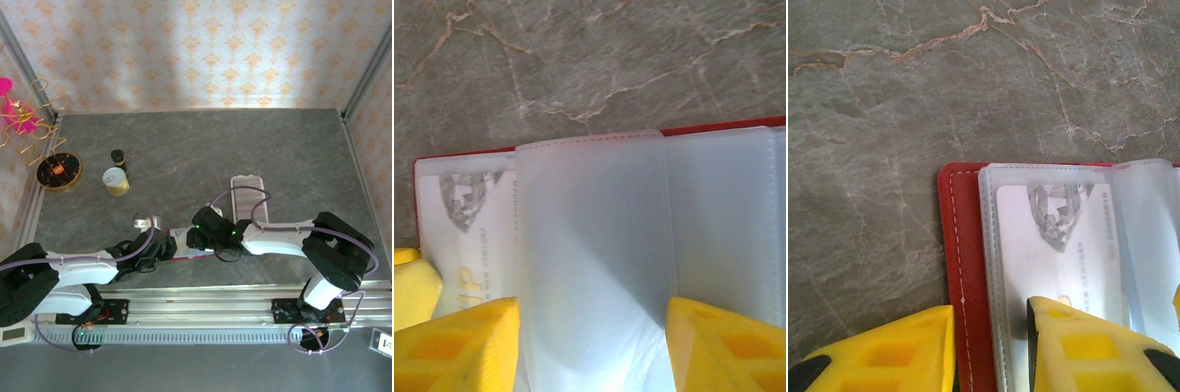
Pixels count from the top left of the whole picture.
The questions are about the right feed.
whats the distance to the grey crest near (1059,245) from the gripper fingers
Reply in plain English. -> The grey crest near (1059,245) sits 1.2 inches from the gripper's fingertips.
